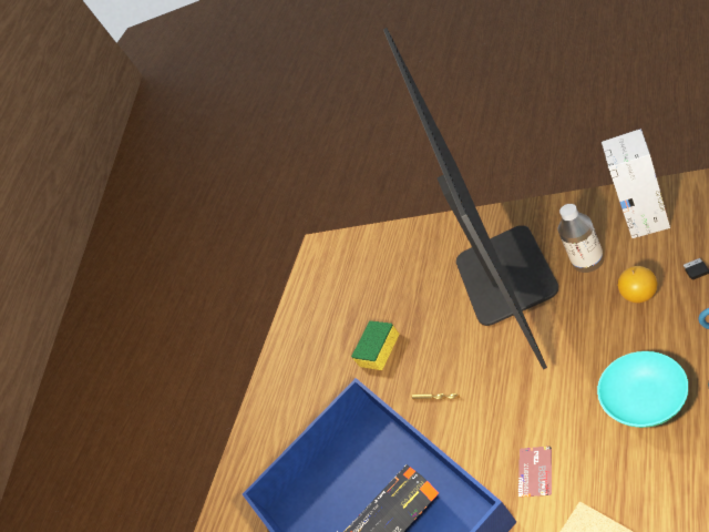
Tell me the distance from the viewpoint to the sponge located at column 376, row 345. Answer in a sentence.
It's about 1.53 m away.
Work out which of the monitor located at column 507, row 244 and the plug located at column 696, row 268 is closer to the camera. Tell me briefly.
Should be the plug.
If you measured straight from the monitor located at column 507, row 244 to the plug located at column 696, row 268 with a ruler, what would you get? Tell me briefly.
Roughly 0.38 m.
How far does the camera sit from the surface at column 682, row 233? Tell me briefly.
1.40 m from the camera.
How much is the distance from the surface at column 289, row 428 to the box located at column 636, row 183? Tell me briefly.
Roughly 0.82 m in a straight line.
